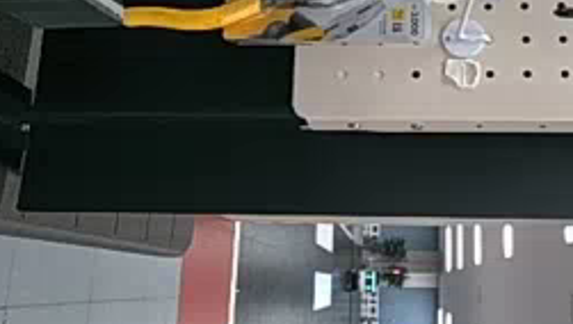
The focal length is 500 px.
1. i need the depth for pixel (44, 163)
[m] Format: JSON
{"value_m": 0.486}
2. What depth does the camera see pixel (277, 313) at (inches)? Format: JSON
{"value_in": 154.9}
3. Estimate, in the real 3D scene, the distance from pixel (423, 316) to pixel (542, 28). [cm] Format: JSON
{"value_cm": 569.6}
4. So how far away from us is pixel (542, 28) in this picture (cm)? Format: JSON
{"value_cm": 37.8}
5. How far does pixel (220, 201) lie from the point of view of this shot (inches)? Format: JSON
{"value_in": 17.2}
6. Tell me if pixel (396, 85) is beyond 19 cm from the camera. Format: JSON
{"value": true}
